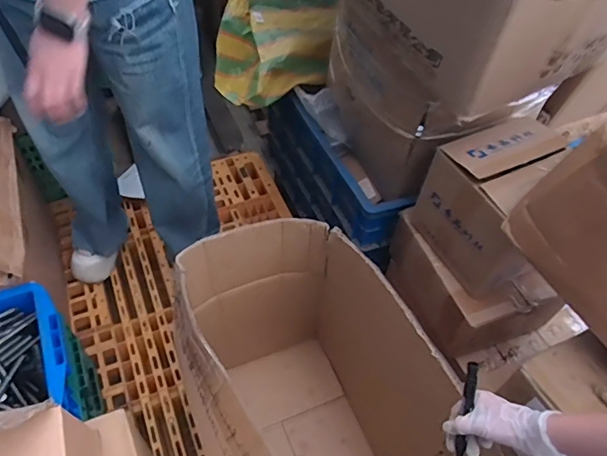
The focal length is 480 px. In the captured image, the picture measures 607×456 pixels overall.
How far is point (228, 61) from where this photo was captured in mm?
1360

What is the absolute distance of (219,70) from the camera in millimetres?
1345

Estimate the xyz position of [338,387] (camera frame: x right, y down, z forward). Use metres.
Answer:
(0.083, 0.381, 1.134)

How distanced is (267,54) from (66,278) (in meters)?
0.807

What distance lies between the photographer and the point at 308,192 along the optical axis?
4.462 feet

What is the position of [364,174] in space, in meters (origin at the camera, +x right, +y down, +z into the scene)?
(0.150, -0.130, 1.204)

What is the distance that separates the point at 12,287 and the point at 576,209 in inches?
36.71

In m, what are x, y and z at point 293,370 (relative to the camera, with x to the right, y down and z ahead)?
(-0.023, 0.342, 1.134)

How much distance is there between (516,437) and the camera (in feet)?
1.787

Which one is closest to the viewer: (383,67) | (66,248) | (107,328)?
(383,67)

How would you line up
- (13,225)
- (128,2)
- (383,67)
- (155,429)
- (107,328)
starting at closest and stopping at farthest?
(128,2)
(383,67)
(13,225)
(155,429)
(107,328)

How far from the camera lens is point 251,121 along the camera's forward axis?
1.892 meters

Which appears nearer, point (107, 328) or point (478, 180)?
point (478, 180)

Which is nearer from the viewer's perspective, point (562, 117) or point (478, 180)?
point (478, 180)

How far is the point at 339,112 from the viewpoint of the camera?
3.889 ft

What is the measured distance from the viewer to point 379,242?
1.133 metres

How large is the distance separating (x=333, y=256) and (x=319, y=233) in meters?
0.052

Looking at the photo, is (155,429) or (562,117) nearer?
(155,429)

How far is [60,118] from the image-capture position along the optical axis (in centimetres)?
70.0

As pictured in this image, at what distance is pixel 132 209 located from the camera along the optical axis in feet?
4.825

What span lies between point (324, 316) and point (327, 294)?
9.0 cm

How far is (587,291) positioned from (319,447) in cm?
67.8

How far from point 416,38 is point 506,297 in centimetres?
51.4
